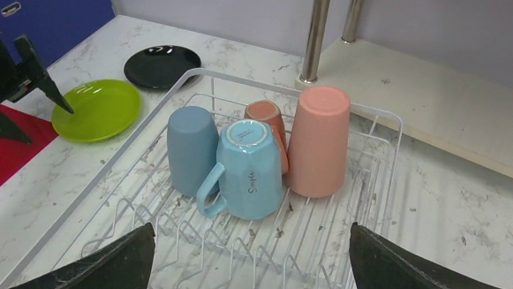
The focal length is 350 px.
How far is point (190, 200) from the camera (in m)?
0.492
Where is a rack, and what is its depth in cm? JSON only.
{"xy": [269, 280], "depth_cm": 42.0}
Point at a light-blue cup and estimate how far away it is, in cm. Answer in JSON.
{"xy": [245, 171], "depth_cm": 38.0}
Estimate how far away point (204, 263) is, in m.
0.433
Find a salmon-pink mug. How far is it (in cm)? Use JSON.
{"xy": [320, 128], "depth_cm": 39.2}
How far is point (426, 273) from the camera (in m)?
0.091
